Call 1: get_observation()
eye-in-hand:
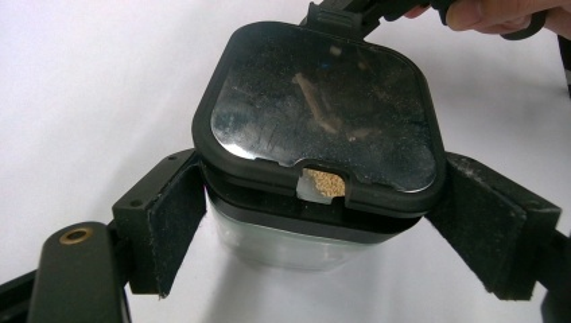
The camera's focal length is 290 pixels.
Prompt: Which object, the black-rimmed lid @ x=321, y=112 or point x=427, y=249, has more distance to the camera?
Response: point x=427, y=249

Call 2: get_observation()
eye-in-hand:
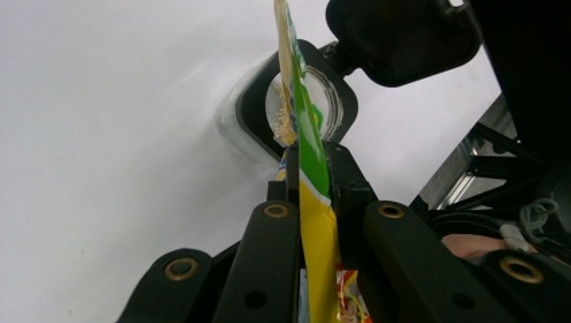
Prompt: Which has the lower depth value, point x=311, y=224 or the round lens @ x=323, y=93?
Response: point x=311, y=224

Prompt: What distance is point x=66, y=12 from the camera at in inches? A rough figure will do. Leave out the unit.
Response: 8

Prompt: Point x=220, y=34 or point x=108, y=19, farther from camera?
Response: point x=220, y=34

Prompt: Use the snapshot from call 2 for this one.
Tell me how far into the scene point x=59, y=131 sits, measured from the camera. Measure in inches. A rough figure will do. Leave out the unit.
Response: 8

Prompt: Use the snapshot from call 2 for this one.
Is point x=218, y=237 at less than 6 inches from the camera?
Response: No.

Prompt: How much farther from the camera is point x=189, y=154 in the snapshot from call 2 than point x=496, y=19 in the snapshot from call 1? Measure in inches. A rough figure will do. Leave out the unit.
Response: 4

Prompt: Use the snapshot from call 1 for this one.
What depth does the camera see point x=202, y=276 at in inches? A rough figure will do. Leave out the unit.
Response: 6

